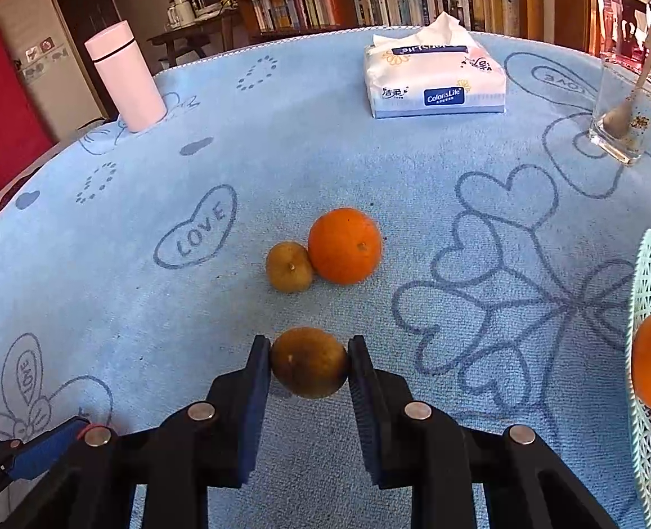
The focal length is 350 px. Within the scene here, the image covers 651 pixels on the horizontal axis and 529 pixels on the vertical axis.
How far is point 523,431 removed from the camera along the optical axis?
70mm

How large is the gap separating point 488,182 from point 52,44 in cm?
386.7

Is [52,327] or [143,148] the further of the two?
[143,148]

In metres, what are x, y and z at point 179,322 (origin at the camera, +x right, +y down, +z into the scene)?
(-0.087, 0.035, 0.193)

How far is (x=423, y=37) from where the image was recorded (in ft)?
0.882

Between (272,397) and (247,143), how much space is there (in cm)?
23.2

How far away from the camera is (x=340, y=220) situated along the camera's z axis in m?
0.175

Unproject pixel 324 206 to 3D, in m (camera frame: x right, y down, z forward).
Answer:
(0.000, -0.039, 0.229)

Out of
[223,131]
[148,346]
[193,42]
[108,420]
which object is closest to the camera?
[108,420]

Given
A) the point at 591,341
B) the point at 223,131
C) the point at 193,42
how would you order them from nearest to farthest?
1. the point at 591,341
2. the point at 223,131
3. the point at 193,42

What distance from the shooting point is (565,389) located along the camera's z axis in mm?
125

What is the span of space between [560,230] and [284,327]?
175 mm

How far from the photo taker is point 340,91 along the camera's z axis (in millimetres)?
337

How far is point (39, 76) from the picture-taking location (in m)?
2.063

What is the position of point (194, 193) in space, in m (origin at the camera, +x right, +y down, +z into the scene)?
(-0.107, -0.058, 0.268)

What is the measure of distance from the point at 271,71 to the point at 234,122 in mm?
121

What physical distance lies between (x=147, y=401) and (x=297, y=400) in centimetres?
8.6

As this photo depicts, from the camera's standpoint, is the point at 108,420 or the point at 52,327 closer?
the point at 108,420

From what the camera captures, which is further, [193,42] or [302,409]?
[193,42]

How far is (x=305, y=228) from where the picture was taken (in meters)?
0.221

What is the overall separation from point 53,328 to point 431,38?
417 millimetres

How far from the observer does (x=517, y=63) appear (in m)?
0.312

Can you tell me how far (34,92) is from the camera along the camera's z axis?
208.7cm
